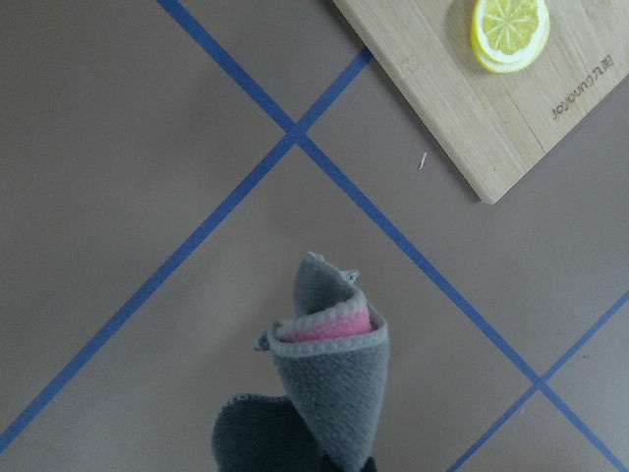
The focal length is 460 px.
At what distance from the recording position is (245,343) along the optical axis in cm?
39.5

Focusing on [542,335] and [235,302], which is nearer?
[235,302]

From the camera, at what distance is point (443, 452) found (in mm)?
502

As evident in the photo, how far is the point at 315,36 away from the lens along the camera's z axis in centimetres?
33.1

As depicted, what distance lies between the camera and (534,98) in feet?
1.240

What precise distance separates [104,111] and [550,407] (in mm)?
545

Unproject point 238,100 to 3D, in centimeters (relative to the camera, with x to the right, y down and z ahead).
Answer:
(-5.5, -10.0, 33.0)

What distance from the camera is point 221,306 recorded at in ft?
1.238

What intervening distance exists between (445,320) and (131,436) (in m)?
0.304

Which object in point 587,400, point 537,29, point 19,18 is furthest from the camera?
point 587,400

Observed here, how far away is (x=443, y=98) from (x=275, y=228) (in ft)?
0.547

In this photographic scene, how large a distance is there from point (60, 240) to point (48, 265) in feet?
0.071

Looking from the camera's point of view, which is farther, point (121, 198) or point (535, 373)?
point (535, 373)

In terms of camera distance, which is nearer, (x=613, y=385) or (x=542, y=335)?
(x=542, y=335)

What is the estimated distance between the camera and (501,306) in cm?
45.7

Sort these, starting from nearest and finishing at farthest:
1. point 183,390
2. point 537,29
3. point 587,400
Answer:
point 537,29
point 183,390
point 587,400

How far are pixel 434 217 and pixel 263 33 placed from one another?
0.680 feet

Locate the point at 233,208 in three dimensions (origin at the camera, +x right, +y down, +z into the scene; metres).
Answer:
(-0.063, -0.023, 0.354)

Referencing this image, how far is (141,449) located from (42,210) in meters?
0.223

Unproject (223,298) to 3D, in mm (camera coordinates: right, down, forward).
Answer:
(-75, 49, 376)

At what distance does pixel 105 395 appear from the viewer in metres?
0.375

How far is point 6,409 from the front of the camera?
0.356 m

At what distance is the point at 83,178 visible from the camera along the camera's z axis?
319 mm
